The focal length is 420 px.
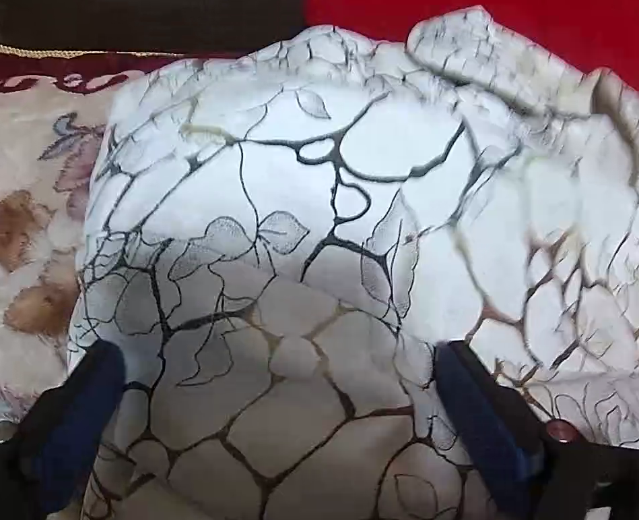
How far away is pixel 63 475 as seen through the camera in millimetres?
65

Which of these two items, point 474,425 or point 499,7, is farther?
point 499,7

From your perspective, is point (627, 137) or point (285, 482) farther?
point (627, 137)

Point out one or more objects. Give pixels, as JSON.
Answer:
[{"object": "white shirt", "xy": [346, 199]}]

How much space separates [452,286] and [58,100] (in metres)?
0.33

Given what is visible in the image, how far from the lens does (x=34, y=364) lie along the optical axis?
139mm

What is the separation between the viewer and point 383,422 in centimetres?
10.1

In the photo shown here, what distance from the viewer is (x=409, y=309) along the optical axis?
0.14 metres

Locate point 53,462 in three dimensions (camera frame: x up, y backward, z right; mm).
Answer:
(-42, -63, -51)

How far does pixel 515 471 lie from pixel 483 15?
1.107 feet

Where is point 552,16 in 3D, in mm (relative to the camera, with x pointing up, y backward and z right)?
(235, -317, 243)

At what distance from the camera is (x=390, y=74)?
0.21m

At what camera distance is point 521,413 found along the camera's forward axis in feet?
0.27

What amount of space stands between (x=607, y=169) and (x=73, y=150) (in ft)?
1.19

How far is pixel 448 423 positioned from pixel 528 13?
39.5 centimetres

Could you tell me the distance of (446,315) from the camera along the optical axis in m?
0.14

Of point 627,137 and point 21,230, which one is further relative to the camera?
point 627,137

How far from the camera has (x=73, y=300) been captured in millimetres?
162
